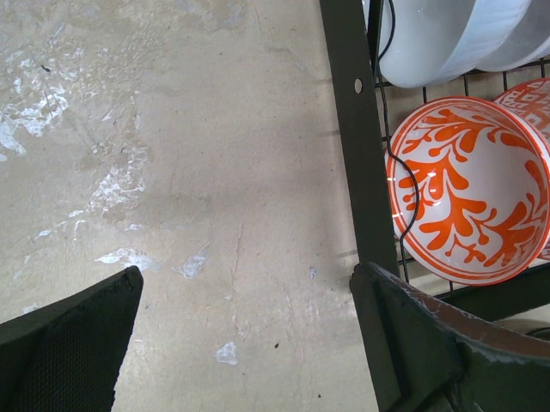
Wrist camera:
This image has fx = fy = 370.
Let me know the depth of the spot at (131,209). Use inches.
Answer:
9.6 inches
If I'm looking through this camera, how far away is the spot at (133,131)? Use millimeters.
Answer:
242 millimeters
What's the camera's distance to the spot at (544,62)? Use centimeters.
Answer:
28.5 centimeters
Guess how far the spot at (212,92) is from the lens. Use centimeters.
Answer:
25.3 centimeters
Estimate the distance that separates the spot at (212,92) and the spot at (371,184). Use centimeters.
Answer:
12.3 centimeters
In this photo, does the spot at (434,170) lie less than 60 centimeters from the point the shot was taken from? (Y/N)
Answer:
Y
